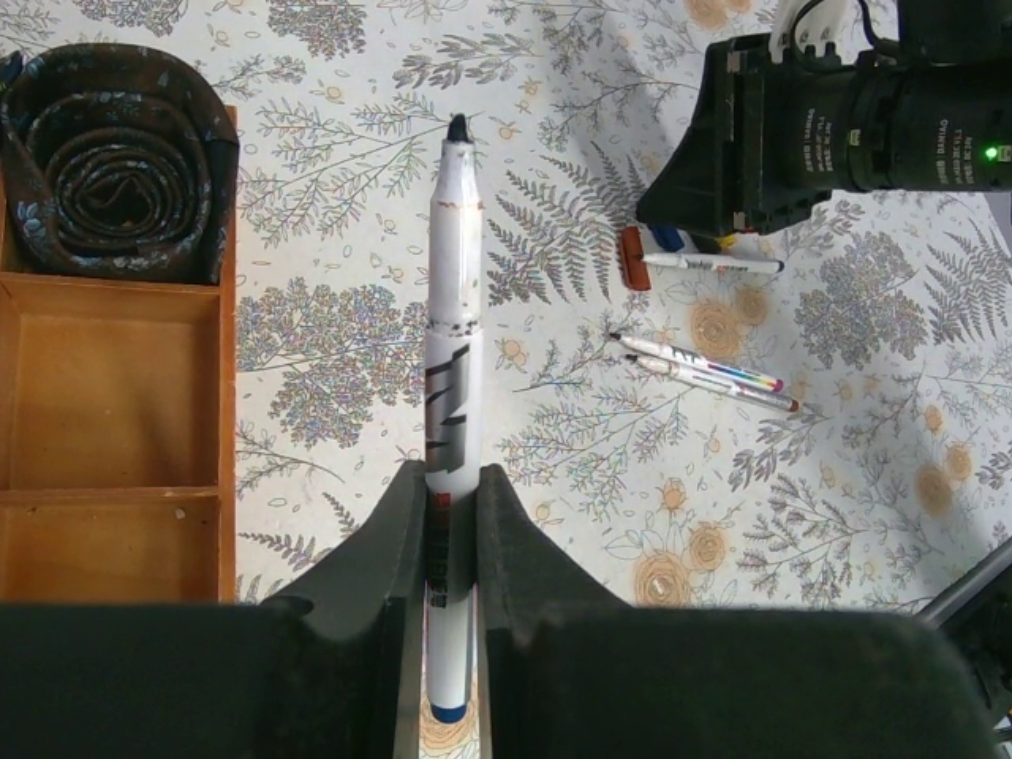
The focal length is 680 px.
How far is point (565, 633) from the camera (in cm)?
3.3
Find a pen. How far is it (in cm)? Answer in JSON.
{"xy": [454, 339], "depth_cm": 10.9}
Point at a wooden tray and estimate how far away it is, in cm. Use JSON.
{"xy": [16, 391], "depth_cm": 28.7}
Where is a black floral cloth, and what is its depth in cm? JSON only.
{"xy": [119, 151], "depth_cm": 29.0}
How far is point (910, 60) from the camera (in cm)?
28.6
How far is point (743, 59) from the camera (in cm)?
32.7
